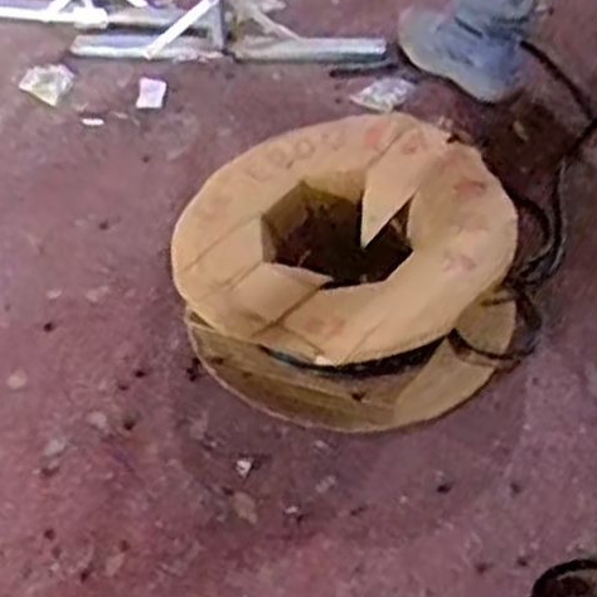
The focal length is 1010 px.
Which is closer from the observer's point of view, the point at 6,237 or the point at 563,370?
the point at 563,370

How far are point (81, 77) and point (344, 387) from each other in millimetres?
1066

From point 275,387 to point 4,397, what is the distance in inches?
15.73

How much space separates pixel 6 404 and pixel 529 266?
0.831 meters

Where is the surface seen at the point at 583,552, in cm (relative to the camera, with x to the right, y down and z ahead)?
(37.3, 33.1, 130.4)

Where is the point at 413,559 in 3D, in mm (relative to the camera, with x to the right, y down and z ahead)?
(149, 337, 1285)

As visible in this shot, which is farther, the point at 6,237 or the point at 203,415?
the point at 6,237

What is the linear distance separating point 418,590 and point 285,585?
169 mm

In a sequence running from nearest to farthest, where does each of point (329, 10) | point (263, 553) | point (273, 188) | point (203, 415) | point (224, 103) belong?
point (263, 553) → point (203, 415) → point (273, 188) → point (224, 103) → point (329, 10)

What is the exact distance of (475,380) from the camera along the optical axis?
1480 millimetres

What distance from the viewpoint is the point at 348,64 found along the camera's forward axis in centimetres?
210.3

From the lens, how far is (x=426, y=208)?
1.525 metres

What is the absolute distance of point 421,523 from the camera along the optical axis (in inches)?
51.93

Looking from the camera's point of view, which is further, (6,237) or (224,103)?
(224,103)

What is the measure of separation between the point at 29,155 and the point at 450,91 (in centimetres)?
81.0

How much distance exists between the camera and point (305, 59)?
2087 mm

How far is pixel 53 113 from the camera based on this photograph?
1.977m

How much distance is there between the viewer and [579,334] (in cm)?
155.2

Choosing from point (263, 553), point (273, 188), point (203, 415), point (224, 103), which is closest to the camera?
point (263, 553)

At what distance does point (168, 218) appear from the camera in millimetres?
1758

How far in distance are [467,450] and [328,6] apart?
1229 mm

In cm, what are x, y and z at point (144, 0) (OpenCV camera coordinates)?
(-33.8, -65.0, 227.6)

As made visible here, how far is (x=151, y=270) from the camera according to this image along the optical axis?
1659 millimetres
